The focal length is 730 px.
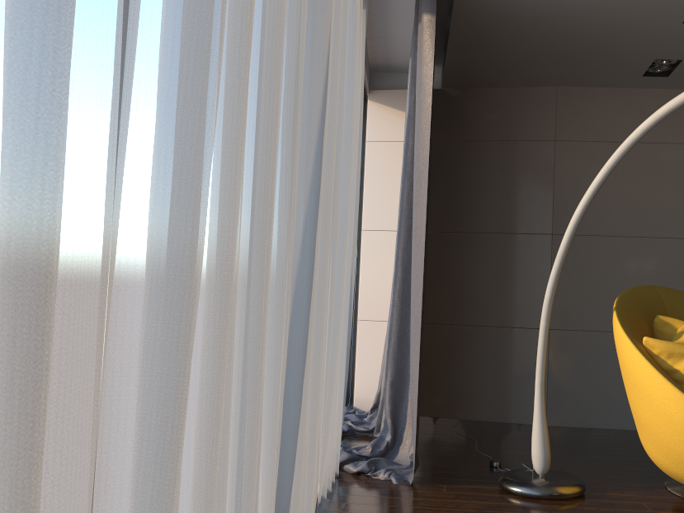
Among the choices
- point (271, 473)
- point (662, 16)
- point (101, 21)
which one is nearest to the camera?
point (101, 21)

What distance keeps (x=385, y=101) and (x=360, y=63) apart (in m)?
2.09

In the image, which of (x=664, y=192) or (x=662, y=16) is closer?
(x=662, y=16)

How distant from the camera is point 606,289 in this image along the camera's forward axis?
5.08m

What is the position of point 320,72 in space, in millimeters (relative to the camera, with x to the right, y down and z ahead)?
(-56, -501, 2008)

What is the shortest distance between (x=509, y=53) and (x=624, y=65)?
2.63 feet

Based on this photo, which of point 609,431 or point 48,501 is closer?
point 48,501

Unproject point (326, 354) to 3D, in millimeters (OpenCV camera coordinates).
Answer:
(-56, 360, 2699)

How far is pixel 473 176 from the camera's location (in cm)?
540

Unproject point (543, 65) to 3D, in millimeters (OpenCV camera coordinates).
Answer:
(1366, -1302, 4816)

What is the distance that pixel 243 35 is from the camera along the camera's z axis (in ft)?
3.71

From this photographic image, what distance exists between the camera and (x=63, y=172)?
0.54 metres

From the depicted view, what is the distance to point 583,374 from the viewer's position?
5068 mm

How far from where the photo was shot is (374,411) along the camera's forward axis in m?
4.96

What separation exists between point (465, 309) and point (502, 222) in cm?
71

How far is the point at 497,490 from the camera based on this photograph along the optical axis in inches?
130

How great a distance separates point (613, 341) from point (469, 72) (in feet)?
7.18

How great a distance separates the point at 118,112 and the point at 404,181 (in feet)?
10.5

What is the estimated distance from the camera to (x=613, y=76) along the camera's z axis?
16.1ft

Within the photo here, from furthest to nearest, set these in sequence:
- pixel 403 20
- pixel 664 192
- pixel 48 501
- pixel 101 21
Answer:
pixel 664 192
pixel 403 20
pixel 101 21
pixel 48 501

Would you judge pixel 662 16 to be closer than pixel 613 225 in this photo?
Yes

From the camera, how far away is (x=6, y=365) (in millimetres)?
520

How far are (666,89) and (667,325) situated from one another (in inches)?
93.7
